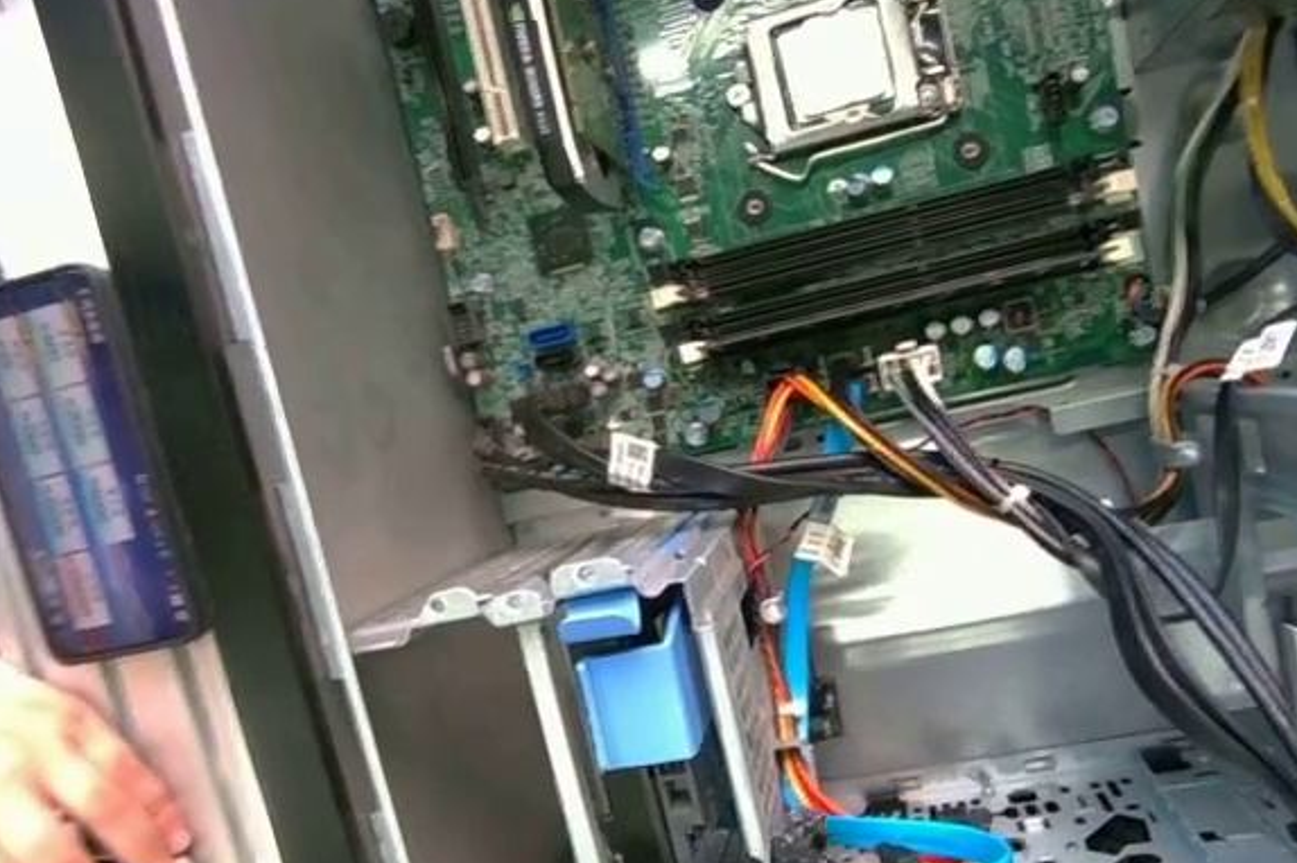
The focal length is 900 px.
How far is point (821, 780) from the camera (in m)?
0.358
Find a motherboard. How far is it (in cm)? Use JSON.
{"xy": [717, 172], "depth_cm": 31.4}
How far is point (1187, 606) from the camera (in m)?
0.233
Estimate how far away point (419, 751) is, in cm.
25.8
